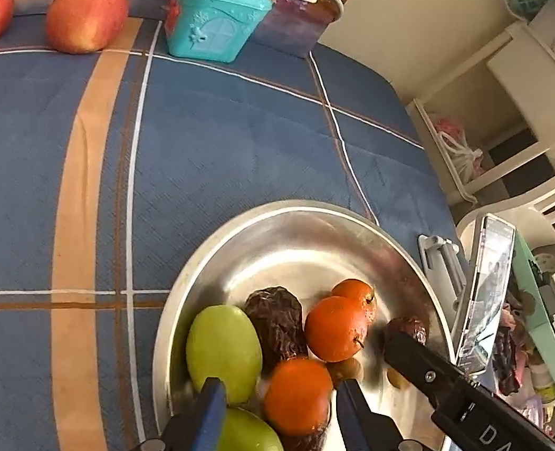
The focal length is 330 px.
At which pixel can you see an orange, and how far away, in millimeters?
(297,396), 132 millimeters

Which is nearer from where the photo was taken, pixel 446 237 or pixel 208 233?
pixel 208 233

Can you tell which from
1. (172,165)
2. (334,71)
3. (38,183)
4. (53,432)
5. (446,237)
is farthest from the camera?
(334,71)

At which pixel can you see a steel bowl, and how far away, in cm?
(299, 212), 20.3 cm

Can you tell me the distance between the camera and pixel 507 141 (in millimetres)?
629

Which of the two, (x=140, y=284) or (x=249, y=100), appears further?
(x=249, y=100)

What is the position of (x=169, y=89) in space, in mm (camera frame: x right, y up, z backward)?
(-84, 112, -234)

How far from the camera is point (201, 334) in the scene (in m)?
0.142

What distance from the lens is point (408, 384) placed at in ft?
0.701

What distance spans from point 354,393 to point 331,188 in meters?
0.195

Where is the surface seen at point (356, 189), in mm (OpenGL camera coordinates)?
(71, 34, -291)

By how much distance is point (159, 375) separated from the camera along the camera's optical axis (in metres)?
0.119

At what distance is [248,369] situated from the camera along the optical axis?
138mm

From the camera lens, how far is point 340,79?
400 millimetres

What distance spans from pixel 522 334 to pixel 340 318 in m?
0.341

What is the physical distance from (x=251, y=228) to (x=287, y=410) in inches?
3.90

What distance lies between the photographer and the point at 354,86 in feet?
1.358

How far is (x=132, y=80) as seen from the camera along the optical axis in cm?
22.2

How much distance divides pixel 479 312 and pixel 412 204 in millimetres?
138
